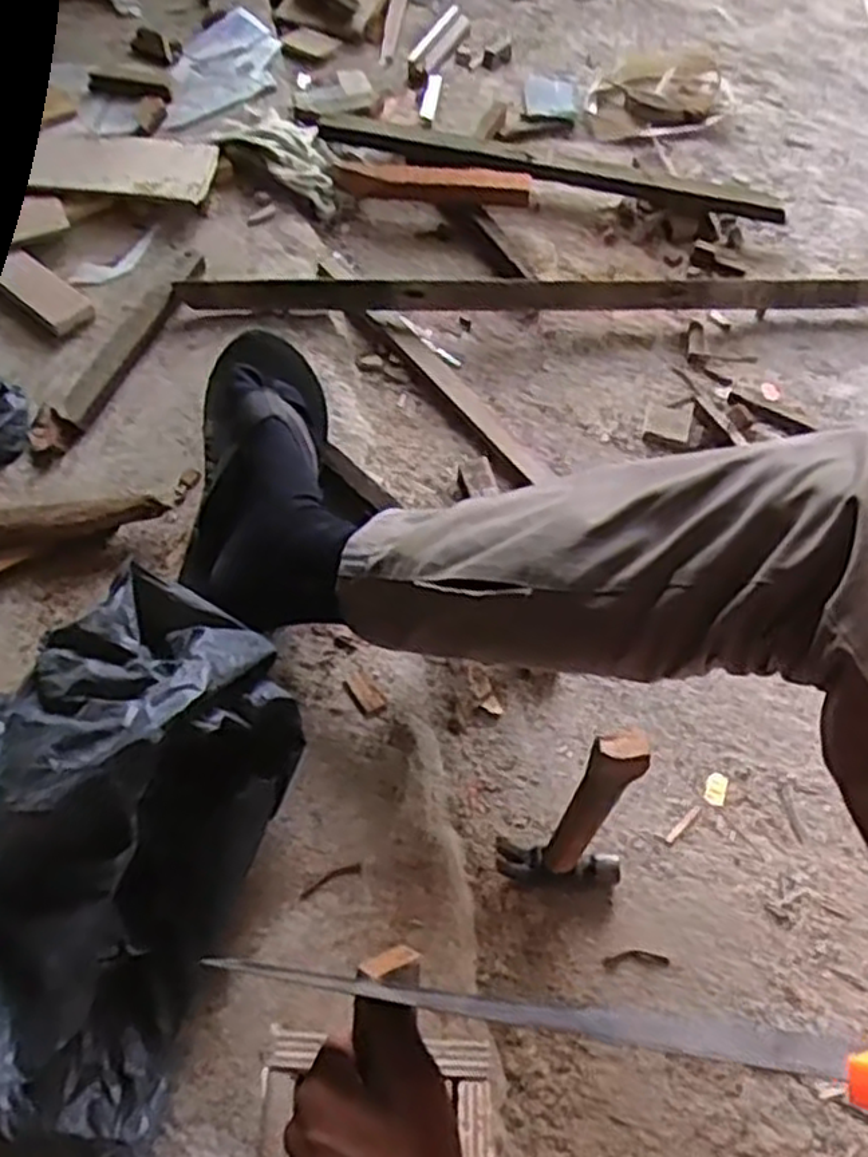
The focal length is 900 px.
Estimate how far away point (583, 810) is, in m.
0.57
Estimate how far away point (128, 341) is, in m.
0.93
